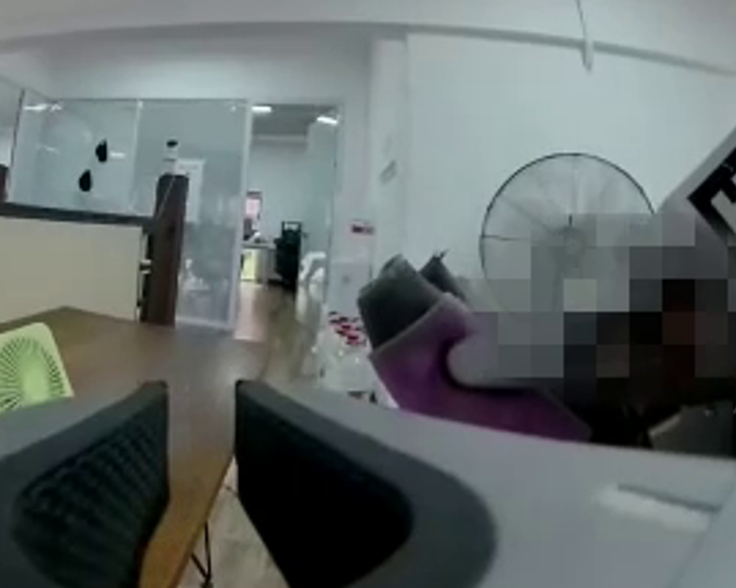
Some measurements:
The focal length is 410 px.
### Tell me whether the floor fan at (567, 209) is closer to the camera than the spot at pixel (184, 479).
No.

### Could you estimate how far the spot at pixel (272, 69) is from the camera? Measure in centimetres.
355

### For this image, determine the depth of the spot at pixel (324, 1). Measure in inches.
75

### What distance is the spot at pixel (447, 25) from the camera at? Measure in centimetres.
203

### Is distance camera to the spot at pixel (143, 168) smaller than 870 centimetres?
Yes.

